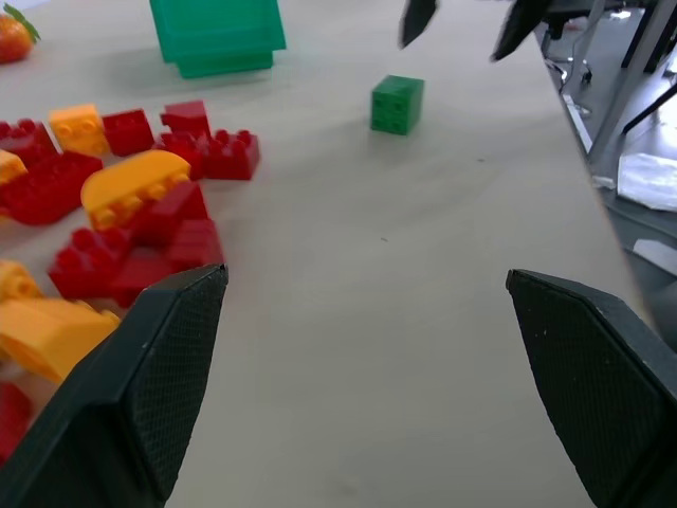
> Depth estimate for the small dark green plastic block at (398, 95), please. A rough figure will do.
30 cm
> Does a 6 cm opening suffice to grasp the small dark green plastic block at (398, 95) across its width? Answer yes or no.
Yes
